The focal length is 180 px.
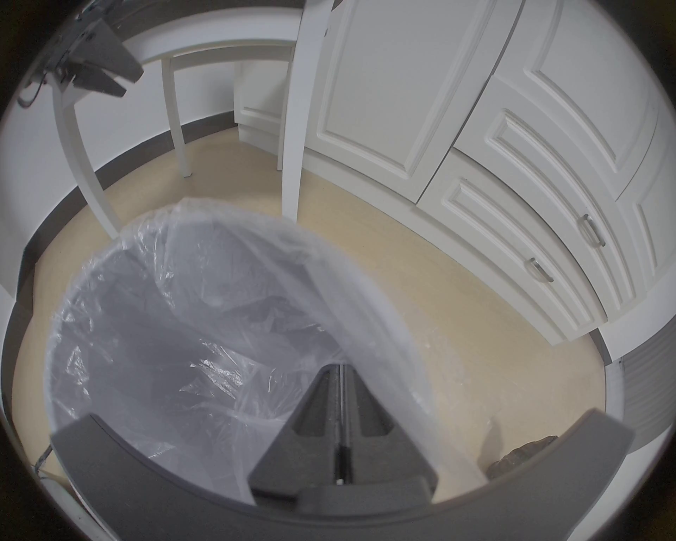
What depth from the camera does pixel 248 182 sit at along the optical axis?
1.622ft

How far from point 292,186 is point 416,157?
33.0 cm

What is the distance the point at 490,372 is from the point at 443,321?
0.190 meters

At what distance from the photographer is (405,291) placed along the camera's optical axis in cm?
40.4

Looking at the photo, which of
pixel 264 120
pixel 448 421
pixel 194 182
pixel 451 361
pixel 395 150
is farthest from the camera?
pixel 264 120

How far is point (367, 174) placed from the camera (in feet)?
1.585

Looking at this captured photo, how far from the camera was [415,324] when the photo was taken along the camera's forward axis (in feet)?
1.186

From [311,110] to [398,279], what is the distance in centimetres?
52.8

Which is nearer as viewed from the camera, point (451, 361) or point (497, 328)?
point (451, 361)

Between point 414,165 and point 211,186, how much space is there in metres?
0.579

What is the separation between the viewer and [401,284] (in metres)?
0.411

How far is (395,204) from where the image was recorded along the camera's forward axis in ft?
1.665

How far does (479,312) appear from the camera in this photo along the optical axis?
16.52 inches

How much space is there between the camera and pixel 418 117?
31.2 centimetres

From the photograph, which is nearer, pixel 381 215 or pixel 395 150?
pixel 395 150

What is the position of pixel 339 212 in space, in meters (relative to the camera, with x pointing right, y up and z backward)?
(0.006, 0.163, -0.500)

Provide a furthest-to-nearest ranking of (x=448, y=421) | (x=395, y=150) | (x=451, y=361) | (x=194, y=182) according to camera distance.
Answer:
(x=194, y=182), (x=395, y=150), (x=451, y=361), (x=448, y=421)

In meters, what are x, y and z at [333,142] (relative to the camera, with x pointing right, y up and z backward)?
(-0.011, 0.373, -0.463)

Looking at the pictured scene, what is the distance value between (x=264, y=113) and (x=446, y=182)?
0.634 metres

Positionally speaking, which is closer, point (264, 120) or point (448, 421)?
point (448, 421)

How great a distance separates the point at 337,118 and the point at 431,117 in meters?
0.245

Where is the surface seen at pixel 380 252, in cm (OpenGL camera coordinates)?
(10.7, 4.7, -45.1)

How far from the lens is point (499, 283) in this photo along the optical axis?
452 mm
